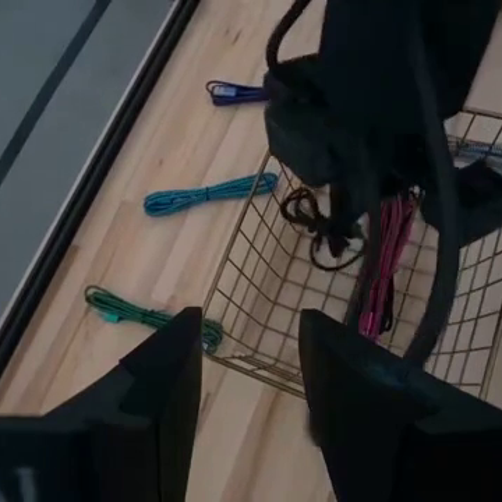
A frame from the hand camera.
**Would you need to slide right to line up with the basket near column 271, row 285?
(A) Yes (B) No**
A

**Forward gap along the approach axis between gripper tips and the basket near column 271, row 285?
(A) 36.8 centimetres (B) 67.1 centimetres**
A

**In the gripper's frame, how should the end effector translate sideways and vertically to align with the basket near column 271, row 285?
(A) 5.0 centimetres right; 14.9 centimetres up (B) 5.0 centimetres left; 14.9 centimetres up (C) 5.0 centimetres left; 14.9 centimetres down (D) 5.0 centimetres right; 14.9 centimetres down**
D

